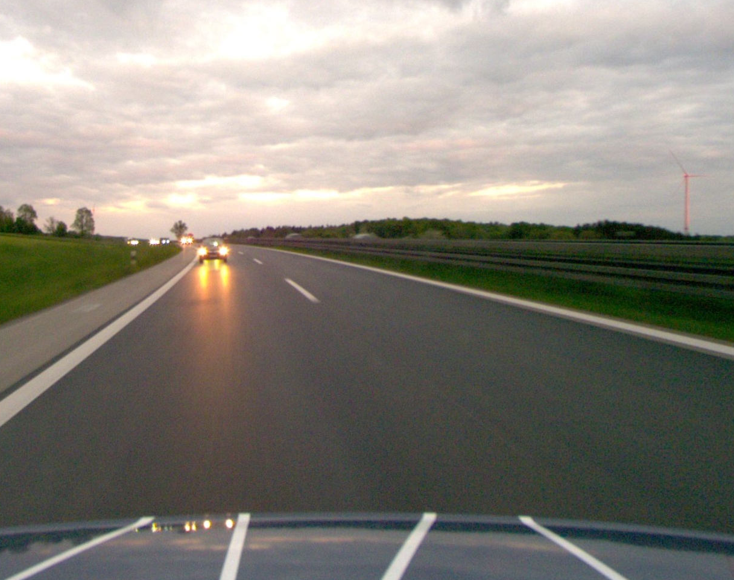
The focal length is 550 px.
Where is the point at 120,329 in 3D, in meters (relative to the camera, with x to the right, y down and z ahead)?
(-4.57, 0.75, 9.45)

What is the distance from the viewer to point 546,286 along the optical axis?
1401 cm

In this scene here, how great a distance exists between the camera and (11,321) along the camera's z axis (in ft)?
31.7

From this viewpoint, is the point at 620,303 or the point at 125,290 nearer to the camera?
the point at 620,303

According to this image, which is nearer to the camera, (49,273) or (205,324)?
(205,324)

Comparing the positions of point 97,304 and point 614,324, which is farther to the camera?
point 97,304

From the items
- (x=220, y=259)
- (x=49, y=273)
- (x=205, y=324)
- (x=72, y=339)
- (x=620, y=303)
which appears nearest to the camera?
(x=72, y=339)

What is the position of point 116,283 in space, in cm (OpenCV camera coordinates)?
(-907, -17, 1833)

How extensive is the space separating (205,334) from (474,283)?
30.0ft

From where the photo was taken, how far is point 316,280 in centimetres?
1917

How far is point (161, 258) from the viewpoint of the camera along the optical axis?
35.2 metres

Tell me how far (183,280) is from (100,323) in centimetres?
954

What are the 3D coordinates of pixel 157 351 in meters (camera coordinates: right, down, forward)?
(-3.10, 0.91, 7.64)

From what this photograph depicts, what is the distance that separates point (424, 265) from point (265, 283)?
6.99 meters

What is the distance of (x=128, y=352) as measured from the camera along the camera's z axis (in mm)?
7620

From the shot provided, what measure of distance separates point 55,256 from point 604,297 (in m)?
21.3

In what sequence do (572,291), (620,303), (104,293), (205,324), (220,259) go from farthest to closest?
(220,259), (104,293), (572,291), (620,303), (205,324)

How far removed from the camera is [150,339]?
8579 mm

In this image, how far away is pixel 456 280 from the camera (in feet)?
56.8

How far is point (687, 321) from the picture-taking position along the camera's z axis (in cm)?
974

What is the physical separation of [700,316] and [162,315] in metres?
9.39

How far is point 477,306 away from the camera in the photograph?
495 inches

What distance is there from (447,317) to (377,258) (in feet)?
53.0
